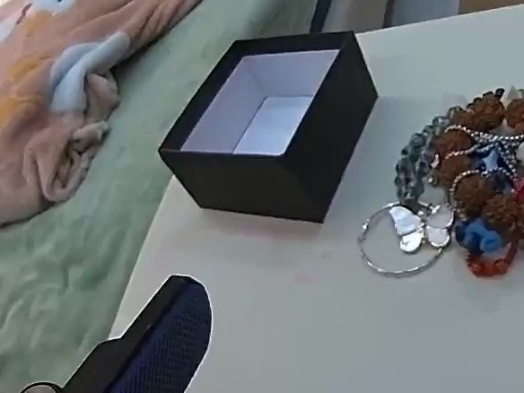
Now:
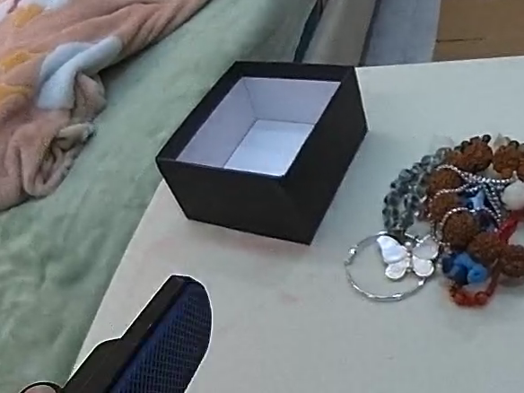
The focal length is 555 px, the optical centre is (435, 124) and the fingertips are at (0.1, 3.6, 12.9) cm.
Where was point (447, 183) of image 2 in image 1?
[456, 145]
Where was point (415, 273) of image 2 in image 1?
[431, 243]
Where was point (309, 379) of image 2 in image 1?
[326, 363]
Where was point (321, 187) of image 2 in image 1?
[329, 162]
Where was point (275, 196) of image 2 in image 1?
[279, 175]
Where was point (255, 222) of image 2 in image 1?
[264, 204]
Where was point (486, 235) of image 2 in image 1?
[501, 198]
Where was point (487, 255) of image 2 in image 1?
[502, 220]
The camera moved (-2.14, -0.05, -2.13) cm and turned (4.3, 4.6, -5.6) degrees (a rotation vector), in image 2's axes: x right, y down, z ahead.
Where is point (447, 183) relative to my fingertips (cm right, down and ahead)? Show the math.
In image 1: (456, 145)
Lens distortion: small
Corrected for the turn = (456, 145) rotated by (-4.3, -4.6, 5.6) degrees = (407, 187)
Shift in x = 407 - 447 = -40 px
Pixels from centre = 407 - 435 = -28 px
Depth = (focal length · move right - pixels from centre · move ahead) / shift = (555 · (-2.14) - (-28) · (-2.13)) / (-40) = (-1187.7 - 59.64) / (-40) = -1247.34 / (-40) = 31.2 cm
Right of the camera = (x - centre x) · depth / focal length = (447 - 435) · 31.2 / 555 = 0.7 cm
Down from the camera = (y - centre y) · depth / focal length = (183 - 124) · 31.2 / 555 = 3.3 cm
Offset = (right, down, depth) - fingertips = (0.7, 3.3, 31.2) - (0.1, 3.6, 12.9) = (0.6, -0.3, 18.3) cm
Between the fingers? no
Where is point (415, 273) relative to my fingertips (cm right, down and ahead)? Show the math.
In image 1: (431, 243)
Lens distortion: small
Corrected for the turn = (431, 243) rotated by (-4.3, -4.6, 5.6) degrees = (372, 285)
Shift in x = 372 - 415 = -43 px
Pixels from centre = 372 - 435 = -63 px
Depth = (focal length · move right - pixels from centre · move ahead) / shift = (555 · (-2.14) - (-63) · (-2.13)) / (-43) = (-1187.7 - 134.19) / (-43) = -1321.89 / (-43) = 30.7 cm
Right of the camera ≈ -1.1 cm
Down from the camera ≈ 8.4 cm
Offset = (right, down, depth) - fingertips = (-1.1, 8.4, 30.7) - (0.1, 3.6, 12.9) = (-1.2, 4.8, 17.8) cm
Between the fingers? no
